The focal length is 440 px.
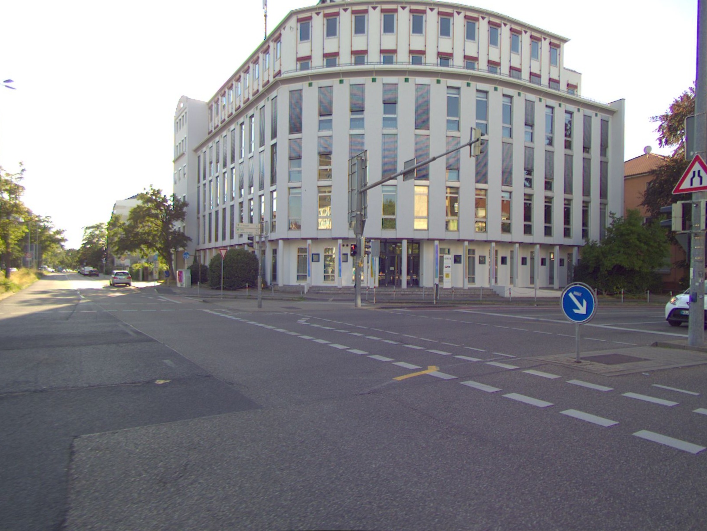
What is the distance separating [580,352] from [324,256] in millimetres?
27135

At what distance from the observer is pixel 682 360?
774 cm

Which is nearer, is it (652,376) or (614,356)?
(652,376)

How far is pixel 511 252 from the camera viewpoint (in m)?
35.3

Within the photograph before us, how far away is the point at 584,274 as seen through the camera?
3589 cm

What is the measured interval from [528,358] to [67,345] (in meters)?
8.23

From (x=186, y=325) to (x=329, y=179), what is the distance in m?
23.2

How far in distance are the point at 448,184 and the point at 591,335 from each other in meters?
23.4

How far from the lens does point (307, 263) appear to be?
33.0 metres

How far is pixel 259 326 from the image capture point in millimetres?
11161

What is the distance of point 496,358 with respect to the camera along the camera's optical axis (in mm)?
7658

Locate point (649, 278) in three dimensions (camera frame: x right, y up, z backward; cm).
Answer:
(2682, -116, -4079)

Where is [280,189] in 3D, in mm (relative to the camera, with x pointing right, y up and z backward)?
(-5697, 5693, -33647)

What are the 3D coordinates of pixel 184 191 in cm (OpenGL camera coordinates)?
(-2081, 867, -5253)

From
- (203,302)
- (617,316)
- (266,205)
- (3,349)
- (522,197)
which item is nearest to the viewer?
(3,349)

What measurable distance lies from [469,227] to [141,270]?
45.6 metres

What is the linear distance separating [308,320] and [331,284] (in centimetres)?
1964

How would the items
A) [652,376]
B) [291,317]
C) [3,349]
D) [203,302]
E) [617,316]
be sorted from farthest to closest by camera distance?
[203,302]
[617,316]
[291,317]
[3,349]
[652,376]

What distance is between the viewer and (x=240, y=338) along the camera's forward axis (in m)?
9.01

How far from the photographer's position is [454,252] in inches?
1368

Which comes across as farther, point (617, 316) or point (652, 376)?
point (617, 316)

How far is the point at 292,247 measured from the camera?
34856 mm

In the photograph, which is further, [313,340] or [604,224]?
[604,224]
